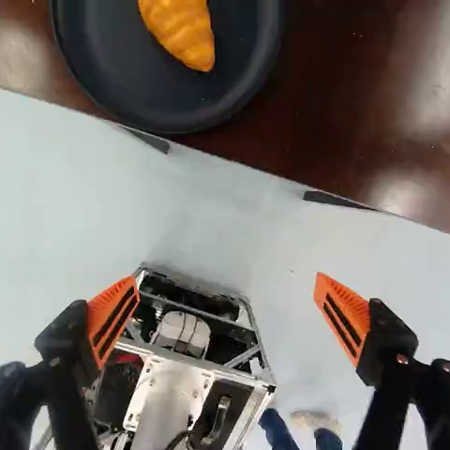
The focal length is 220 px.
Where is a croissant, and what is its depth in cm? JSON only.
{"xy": [182, 34], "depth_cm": 22.0}
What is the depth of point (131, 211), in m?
0.951
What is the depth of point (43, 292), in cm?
102.4
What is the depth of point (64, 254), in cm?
98.5
